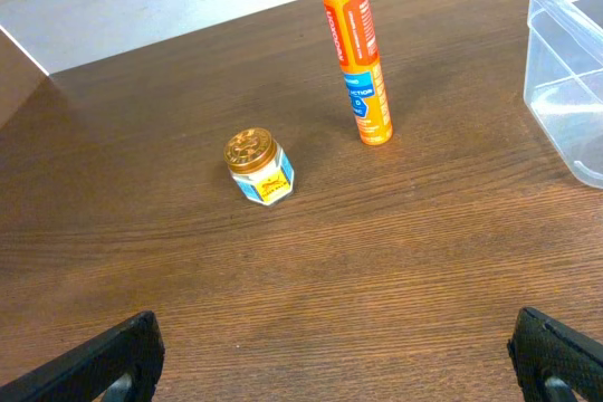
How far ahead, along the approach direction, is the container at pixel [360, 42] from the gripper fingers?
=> 0.187 m
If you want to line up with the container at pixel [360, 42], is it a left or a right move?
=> Right
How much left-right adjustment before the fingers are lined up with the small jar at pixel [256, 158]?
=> Left by 0.061 m
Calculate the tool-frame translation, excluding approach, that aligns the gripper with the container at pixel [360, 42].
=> Right by 0.013 m, up by 0.062 m
